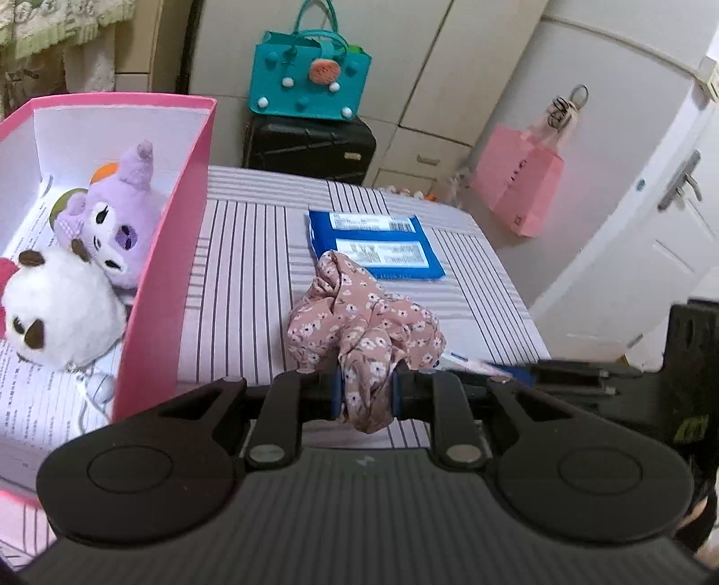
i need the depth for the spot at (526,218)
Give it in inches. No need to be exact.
Approximately 34 inches.
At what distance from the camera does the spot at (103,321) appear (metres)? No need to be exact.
0.15 metres.
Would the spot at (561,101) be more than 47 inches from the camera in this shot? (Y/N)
N
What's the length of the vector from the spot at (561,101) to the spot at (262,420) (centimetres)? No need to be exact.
It comes to 106 centimetres.
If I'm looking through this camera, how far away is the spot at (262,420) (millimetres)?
It's 74 millimetres away.
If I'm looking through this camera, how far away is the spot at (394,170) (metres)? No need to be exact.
Roughly 1.23 metres.
